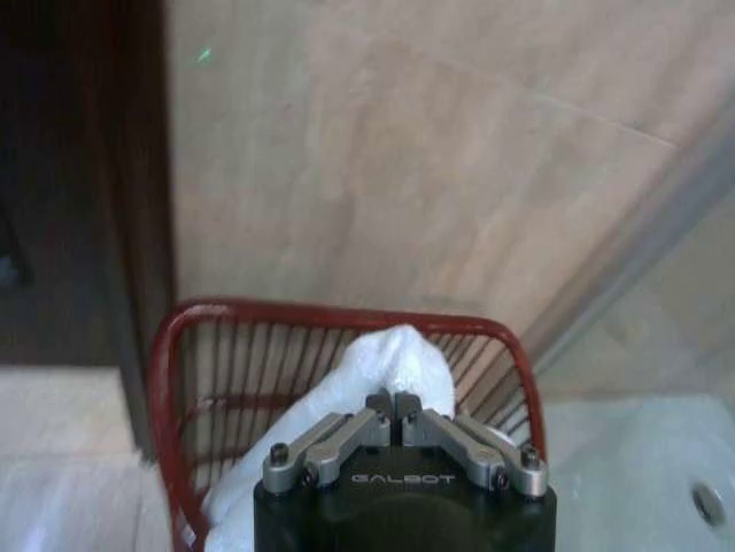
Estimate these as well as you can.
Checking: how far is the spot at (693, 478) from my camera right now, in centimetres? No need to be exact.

38 cm.

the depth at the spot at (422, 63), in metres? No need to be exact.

0.28 m.

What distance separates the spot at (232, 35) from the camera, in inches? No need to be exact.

10 in.

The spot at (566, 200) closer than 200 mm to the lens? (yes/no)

No.

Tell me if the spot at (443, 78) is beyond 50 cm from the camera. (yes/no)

No.

